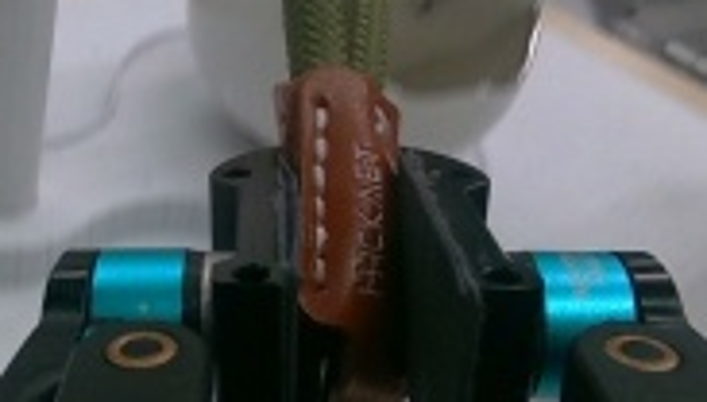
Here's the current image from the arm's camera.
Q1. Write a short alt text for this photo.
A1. Gripper holding a leather-tipped green cord

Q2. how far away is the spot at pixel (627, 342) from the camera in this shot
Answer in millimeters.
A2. 77 mm

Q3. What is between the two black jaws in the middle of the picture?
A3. It is a brown leather piece with white stitching and stamped lettering, attached to a green braided cord.

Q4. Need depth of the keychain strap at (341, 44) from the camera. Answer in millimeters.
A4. 126 mm

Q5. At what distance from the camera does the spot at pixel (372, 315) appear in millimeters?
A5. 98 mm

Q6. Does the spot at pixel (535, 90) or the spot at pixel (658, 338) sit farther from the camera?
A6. the spot at pixel (535, 90)

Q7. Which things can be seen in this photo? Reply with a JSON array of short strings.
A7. ["black gripper with blue metallic parts", "brown stitched leather piece", "green braided cord", "shiny pale rounded object", "white upright object", "thin cable", "white surface"]

